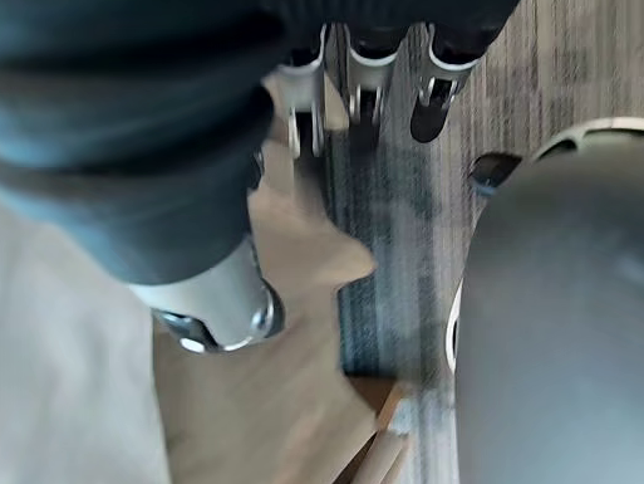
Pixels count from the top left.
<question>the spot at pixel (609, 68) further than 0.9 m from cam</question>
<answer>No</answer>
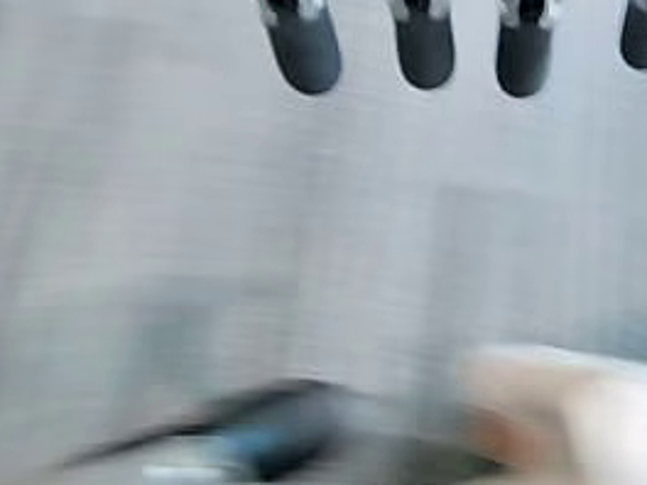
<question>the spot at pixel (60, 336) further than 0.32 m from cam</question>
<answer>Yes</answer>
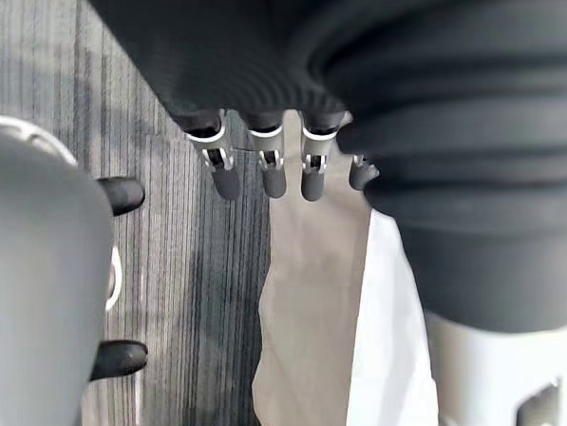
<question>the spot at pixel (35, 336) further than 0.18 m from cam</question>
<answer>No</answer>
